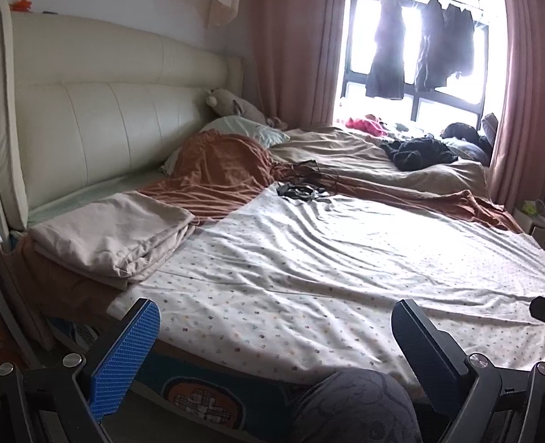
depth of the spot at pixel <100, 256> ... 0.417 metres
camera-to-spot at pixel <362, 83> distance ... 2.456 metres
estimated depth of the spot at pixel <431, 12> ... 1.573 metres
the spot at pixel <115, 7> observed depth ... 0.782 metres
the spot at pixel <382, 348> observed depth ... 0.354 metres
the spot at pixel <194, 214> distance from lens ... 0.776 metres
measured depth of the spot at pixel <362, 86> ... 2.470 metres
